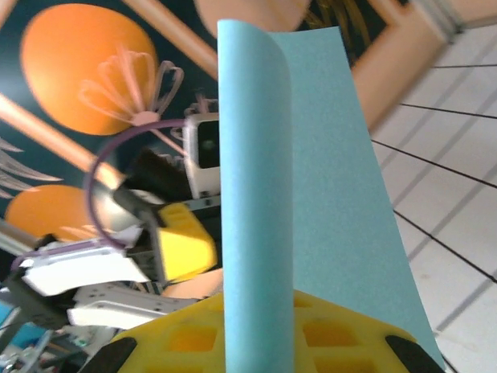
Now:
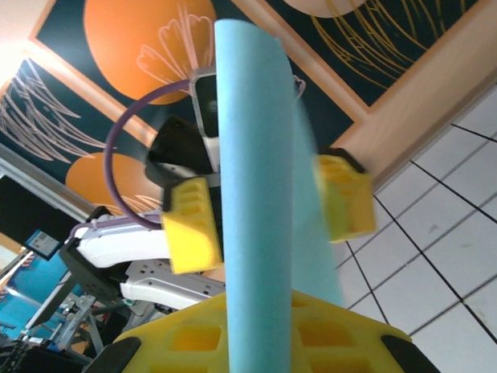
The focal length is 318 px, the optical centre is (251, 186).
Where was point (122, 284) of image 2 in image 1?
[70, 310]
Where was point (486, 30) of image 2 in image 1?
[389, 61]
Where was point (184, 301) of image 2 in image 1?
[134, 320]
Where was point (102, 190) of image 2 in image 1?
[48, 222]
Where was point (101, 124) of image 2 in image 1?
[44, 157]
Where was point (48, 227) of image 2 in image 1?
out of view
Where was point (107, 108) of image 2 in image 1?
[49, 141]
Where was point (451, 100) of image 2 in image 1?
[369, 119]
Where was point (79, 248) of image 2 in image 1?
[25, 278]
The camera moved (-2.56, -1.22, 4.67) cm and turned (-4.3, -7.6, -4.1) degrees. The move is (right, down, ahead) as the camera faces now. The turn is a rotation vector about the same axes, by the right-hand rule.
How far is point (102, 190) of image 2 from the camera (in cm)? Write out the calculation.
Match in image 1: (48, 222)
Lens distortion: small
Corrected for the turn = (48, 222) rotated by (4.3, 7.6, 4.1) degrees = (103, 184)
Disparity in y = 184 - 190 = -6 px, too small to triangulate
Depth ≈ 76.2 cm
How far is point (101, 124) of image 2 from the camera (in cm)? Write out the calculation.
Match in image 1: (44, 157)
Lens distortion: small
Corrected for the turn = (44, 157) rotated by (4.3, 7.6, 4.1) degrees = (101, 123)
Disparity in y = 123 - 124 = -1 px, too small to triangulate
Depth ≈ 69.9 cm
